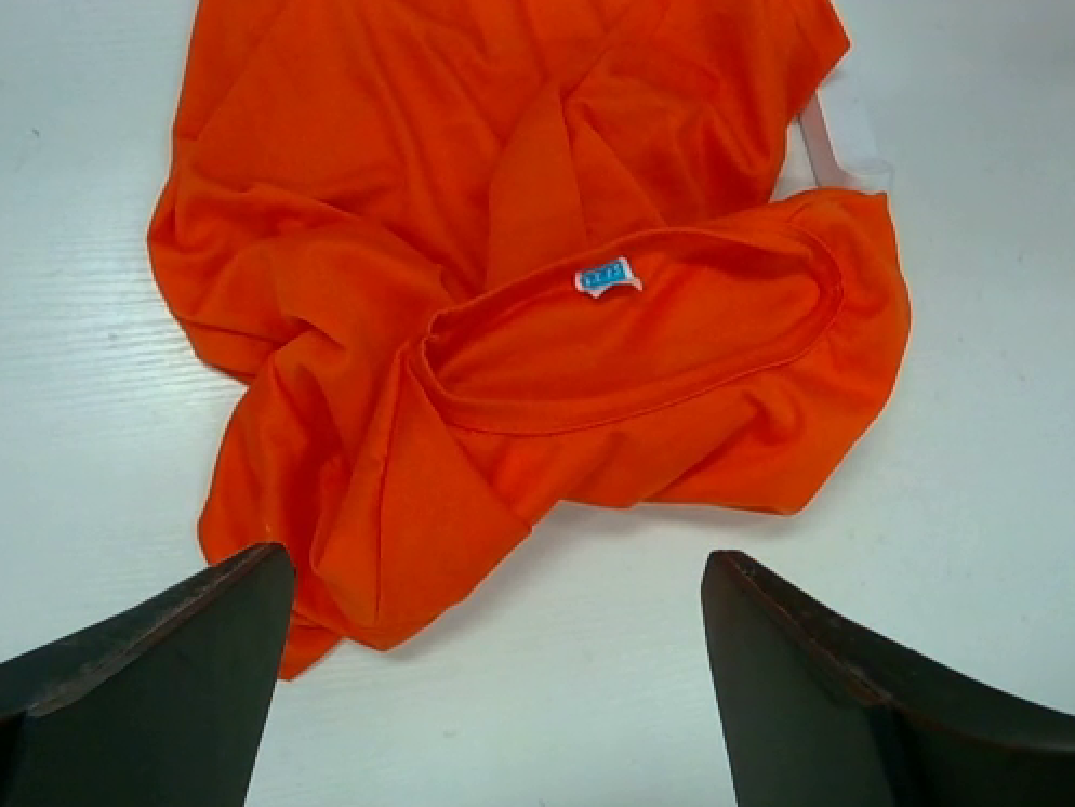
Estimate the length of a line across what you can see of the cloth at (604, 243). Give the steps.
Physical size ≈ 32.6 cm
Edge pixels: (180, 319), (872, 196)
Size in pixels = √((872 - 180)² + (319 - 196)²) = 703 px
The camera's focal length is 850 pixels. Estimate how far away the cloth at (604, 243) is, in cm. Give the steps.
Depth = focal length · physical size / size in pixels = 850 · 32.6 / 703 = 39.4 cm
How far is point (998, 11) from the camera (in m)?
0.49
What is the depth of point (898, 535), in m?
0.45
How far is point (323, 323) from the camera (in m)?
0.35
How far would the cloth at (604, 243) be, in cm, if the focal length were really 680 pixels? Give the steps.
Depth = focal length · physical size / size in pixels = 680 · 32.6 / 703 = 31.5 cm
